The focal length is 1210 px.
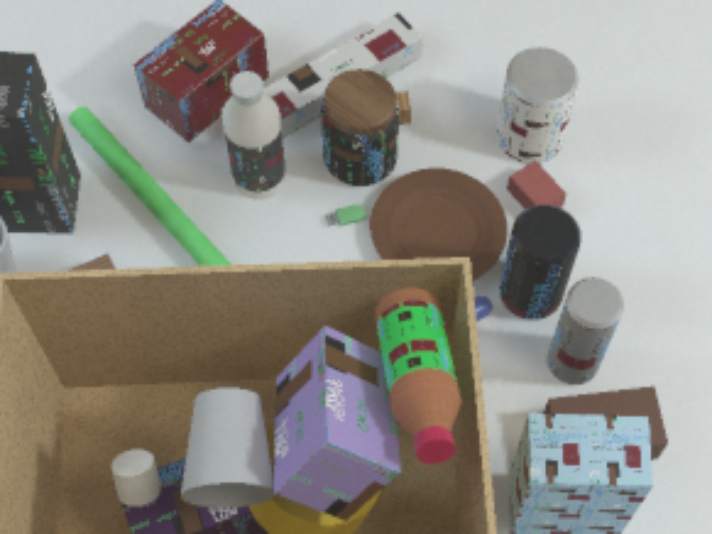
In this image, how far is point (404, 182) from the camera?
4.228ft

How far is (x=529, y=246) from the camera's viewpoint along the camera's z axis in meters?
1.126

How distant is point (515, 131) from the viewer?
1.274 meters

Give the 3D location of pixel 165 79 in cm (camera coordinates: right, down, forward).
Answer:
(-19.2, -18.8, 127.6)

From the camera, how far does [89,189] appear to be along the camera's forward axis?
1299 mm

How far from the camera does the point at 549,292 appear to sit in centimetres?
117.0

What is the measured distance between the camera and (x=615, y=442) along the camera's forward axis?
39.18 inches

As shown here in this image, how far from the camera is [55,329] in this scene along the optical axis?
107.8cm

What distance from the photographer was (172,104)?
1.282 m

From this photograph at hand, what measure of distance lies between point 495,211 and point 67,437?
483 mm

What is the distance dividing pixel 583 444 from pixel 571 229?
9.12 inches

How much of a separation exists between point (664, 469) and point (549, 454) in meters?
0.212

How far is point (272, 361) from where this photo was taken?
1.155 meters

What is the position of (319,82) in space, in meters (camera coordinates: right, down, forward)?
(-0.038, -0.196, 1.322)

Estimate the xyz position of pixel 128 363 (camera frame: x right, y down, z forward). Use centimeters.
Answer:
(-21.0, 9.0, 114.6)
